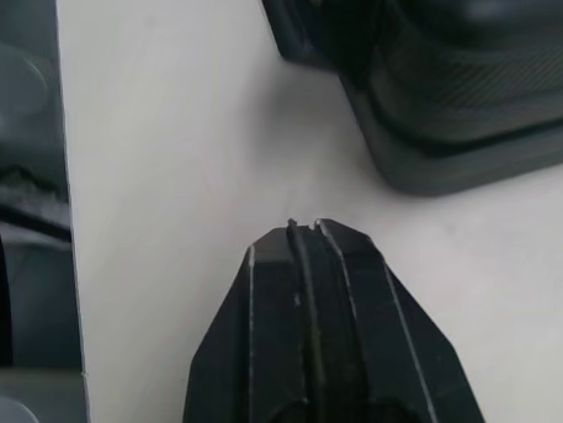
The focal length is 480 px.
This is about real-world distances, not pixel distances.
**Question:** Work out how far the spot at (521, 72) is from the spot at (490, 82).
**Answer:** 5 mm

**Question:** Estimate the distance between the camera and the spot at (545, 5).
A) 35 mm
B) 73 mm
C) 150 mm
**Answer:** B)

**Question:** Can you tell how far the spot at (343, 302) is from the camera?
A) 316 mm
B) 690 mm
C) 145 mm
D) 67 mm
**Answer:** D)

